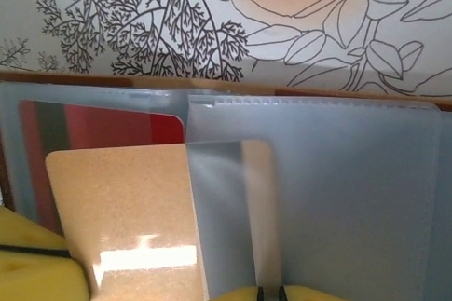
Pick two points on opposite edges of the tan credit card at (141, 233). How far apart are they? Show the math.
Physical span ≈ 3.3 cm
Edge pixels: (73, 251), (196, 220)
Apparent span = √((196 − 73)² + (251 − 220)²) = 127 px
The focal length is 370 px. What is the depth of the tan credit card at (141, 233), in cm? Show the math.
Depth = focal length × physical span ÷ apparent span = 370 × 3.3 ÷ 127 = 9.6 cm
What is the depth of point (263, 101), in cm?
8.1
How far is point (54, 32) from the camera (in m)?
0.12
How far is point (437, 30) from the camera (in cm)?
6.8
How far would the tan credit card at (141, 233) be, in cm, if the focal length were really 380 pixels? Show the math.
Depth = focal length × physical span ÷ apparent span = 380 × 3.3 ÷ 127 = 9.9 cm
